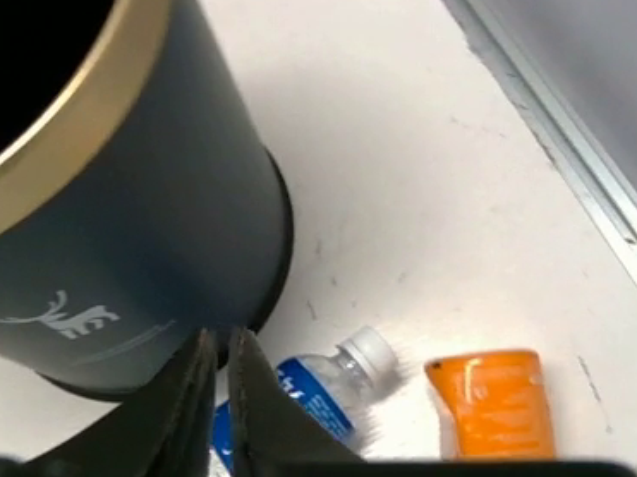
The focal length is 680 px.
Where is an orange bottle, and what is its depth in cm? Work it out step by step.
Pixel: (493, 390)
Endpoints: (448, 414), (547, 400)
Span in pixels = sqrt((547 - 448)^2 + (414 - 400)^2) = 100 px
Physical span: about 5.2 cm
Depth = focal length * physical span / span in pixels = 680 * 5.2 / 100 = 35.4 cm
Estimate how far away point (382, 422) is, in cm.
41.5
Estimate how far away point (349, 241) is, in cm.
46.1
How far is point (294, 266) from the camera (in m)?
0.464
